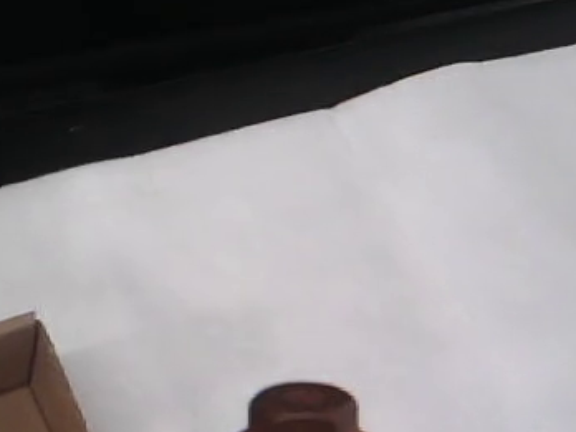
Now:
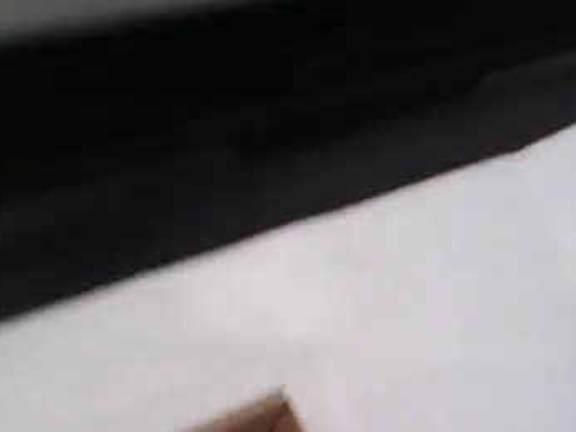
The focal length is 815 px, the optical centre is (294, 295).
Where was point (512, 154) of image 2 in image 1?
[332, 109]
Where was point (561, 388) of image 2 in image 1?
[366, 335]
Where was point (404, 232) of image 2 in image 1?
[216, 180]
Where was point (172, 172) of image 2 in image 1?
out of view
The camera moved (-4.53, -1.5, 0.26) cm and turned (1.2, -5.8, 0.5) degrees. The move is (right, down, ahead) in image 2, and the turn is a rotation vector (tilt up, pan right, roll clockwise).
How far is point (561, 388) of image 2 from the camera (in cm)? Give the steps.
In image 1: (366, 335)
Lens distortion: small
Without the rotation = (366, 335) rotated by (-1.2, 5.8, -0.5) degrees = (451, 352)
Disparity in x = 451 - 561 = -110 px
Pixels from centre = 451 - 294 = 157 px
Depth = (focal length * move right - pixels from centre * move ahead) / disparity = (815 * (-4.53) - 157 * 0.26) / (-110) = (-3691.95 - 40.82) / (-110) = -3732.77 / (-110) = 33.9 cm
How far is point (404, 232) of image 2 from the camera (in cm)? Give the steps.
In image 1: (216, 180)
Lens distortion: small
Without the rotation = (216, 180) rotated by (-1.2, 5.8, -0.5) degrees = (298, 198)
Disparity in x = 298 - 404 = -106 px
Pixels from centre = 298 - 294 = 4 px
Depth = (focal length * move right - pixels from centre * move ahead) / disparity = (815 * (-4.53) - 4 * 0.26) / (-106) = (-3691.95 - 1.04) / (-106) = -3692.99 / (-106) = 34.8 cm
